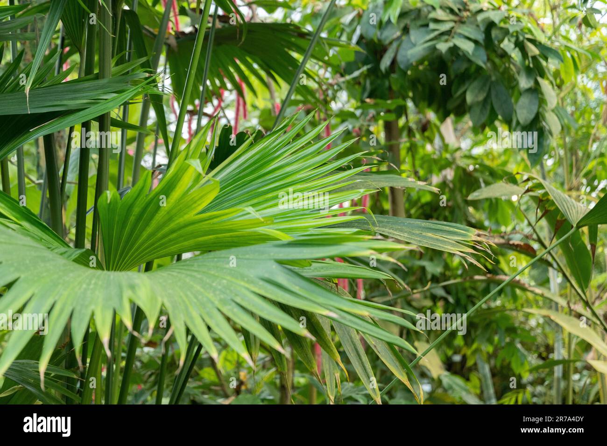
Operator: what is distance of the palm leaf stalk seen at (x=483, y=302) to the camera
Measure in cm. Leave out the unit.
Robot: 237.4
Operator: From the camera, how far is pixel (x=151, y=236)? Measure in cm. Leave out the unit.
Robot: 179.6
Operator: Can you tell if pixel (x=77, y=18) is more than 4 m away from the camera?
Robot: no
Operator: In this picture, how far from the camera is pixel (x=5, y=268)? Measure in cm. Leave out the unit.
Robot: 150.0
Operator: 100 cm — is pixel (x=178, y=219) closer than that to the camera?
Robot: no
